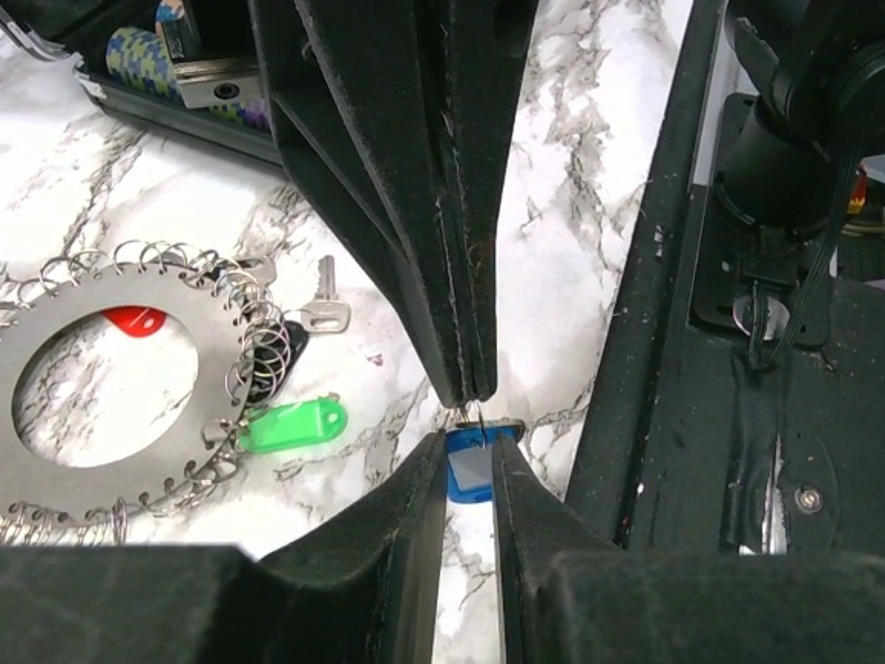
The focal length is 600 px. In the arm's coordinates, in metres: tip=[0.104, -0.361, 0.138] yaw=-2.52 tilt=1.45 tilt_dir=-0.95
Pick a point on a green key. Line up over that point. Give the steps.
Green key: pixel (309, 422)
Going straight down, the gripper lands at: (470, 467)
Error right in the image ≈ -0.079 m
Error up in the image ≈ 0.068 m
Image right, in the arm's axes = (cos(yaw), sin(yaw)) = (cos(-2.52), sin(-2.52)) = (-0.813, -0.582)
Image up, in the arm's axes = (-sin(yaw), cos(yaw)) = (0.582, -0.813)
Move = error right × image right + error up × image up = -0.079 × (-0.813, -0.582) + 0.068 × (0.582, -0.813) = (0.104, -0.009) m
New position = tip + move = (0.104, -0.361) + (0.104, -0.009) = (0.208, -0.370) m
Distance to move = √(0.104² + (-0.009)²) = 0.104 m
Lined up already (within 0.02 m)? 0.104 ≥ 0.02, so no
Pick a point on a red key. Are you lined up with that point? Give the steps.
Red key: pixel (138, 321)
Going straight down, the gripper lands at: (470, 467)
Error right in the image ≈ -0.177 m
Error up in the image ≈ 0.127 m
Image right, in the arm's axes = (cos(yaw), sin(yaw)) = (cos(-2.52), sin(-2.52)) = (-0.813, -0.582)
Image up, in the arm's axes = (-sin(yaw), cos(yaw)) = (0.582, -0.813)
Move = error right × image right + error up × image up = -0.177 × (-0.813, -0.582) + 0.127 × (0.582, -0.813) = (0.218, 0.000) m
New position = tip + move = (0.104, -0.361) + (0.218, 0.000) = (0.322, -0.361) m
Distance to move = √(0.218² + 0.000²) = 0.218 m
Lined up (within 0.02 m)? 0.218 ≥ 0.02, so no
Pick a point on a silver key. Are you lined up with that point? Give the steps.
Silver key: pixel (325, 315)
Going straight down, the gripper lands at: (470, 467)
Error right in the image ≈ -0.081 m
Error up in the image ≈ 0.132 m
Image right, in the arm's axes = (cos(yaw), sin(yaw)) = (cos(-2.52), sin(-2.52)) = (-0.813, -0.582)
Image up, in the arm's axes = (-sin(yaw), cos(yaw)) = (0.582, -0.813)
Move = error right × image right + error up × image up = -0.081 × (-0.813, -0.582) + 0.132 × (0.582, -0.813) = (0.143, -0.060) m
New position = tip + move = (0.104, -0.361) + (0.143, -0.060) = (0.247, -0.421) m
Distance to move = √(0.143² + (-0.060)²) = 0.155 m
Lined up (within 0.02 m)? 0.155 ≥ 0.02, so no
